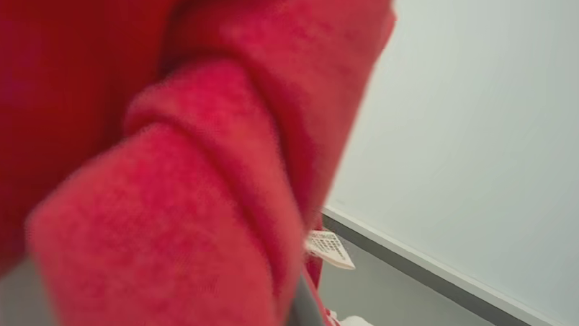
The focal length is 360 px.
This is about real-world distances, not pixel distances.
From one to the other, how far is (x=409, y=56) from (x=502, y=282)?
43.5 centimetres

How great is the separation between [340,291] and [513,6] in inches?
23.50

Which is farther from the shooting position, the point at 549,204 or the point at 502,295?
the point at 502,295

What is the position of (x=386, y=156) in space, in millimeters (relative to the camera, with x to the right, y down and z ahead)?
(200, -15, 765)

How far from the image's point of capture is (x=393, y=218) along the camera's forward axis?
79.2 centimetres

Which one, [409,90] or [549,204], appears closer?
[549,204]

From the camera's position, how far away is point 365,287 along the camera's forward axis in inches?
31.52

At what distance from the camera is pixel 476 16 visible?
57.8 cm

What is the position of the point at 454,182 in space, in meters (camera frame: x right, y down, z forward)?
(0.296, 0.036, 0.675)

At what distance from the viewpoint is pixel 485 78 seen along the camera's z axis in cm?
59.3

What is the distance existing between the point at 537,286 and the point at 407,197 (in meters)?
0.26

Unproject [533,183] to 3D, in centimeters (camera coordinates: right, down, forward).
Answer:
(37.5, 3.2, 58.3)

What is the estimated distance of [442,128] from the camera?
26.14 inches

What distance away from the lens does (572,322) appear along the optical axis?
586mm

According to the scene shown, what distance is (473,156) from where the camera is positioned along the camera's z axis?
2.091 ft

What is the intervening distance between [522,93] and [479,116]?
6.9 cm

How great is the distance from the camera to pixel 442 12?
611 millimetres

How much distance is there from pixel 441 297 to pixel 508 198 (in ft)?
0.90

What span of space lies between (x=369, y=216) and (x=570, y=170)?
15.12 inches

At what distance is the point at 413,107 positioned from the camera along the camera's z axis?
2.273ft
